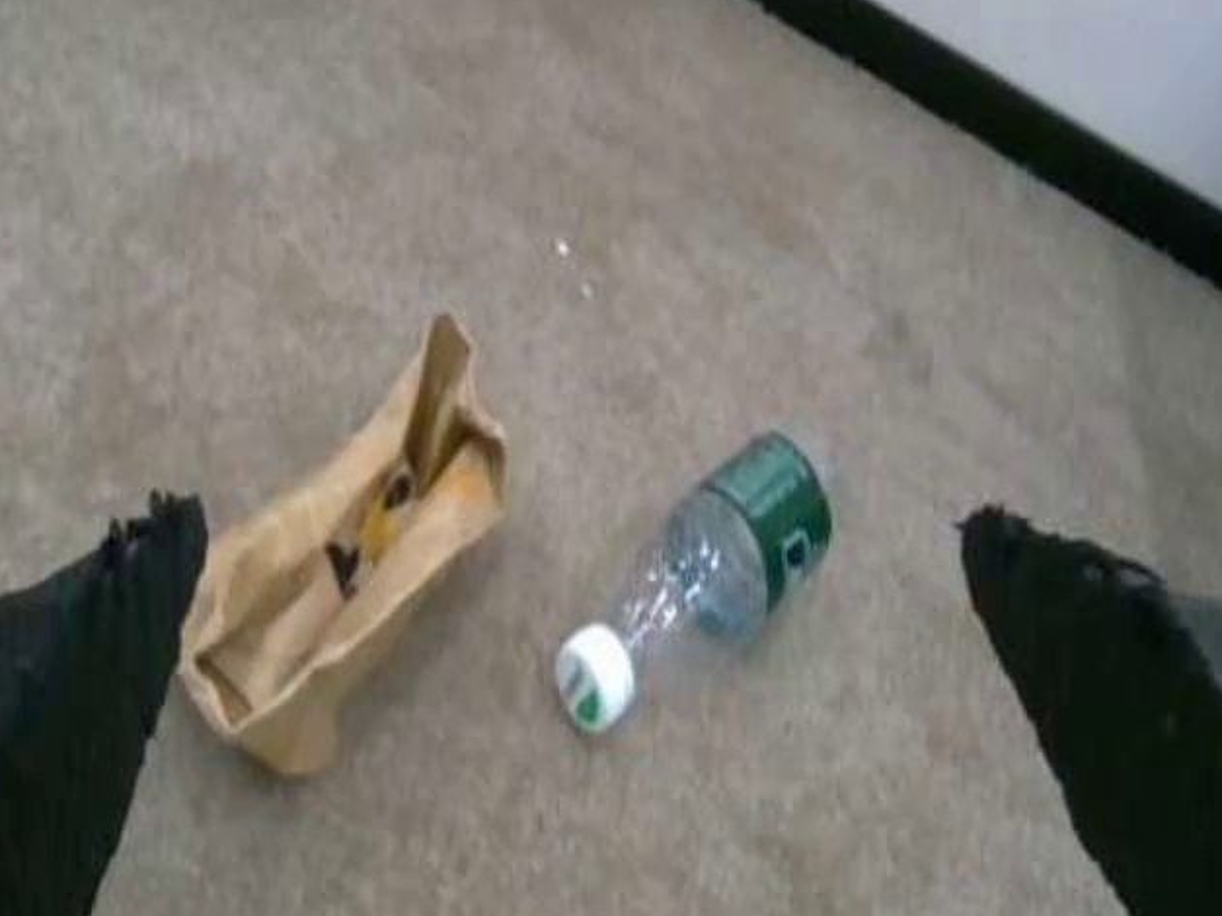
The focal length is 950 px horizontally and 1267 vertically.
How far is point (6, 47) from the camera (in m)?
0.56
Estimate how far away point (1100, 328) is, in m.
0.78
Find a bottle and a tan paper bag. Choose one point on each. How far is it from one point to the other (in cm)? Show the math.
Bottle: pixel (749, 536), depth ≈ 41.3 cm
Tan paper bag: pixel (308, 595), depth ≈ 37.2 cm
Gap in the image plane ≈ 18.4 cm
Depth gap = 41.3 - 37.2 = 4.1 cm
Total distance = √(gap in the image plane² + depth gap²) = √(18.4² + 4.1²) = 18.9 cm
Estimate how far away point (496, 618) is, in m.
0.43
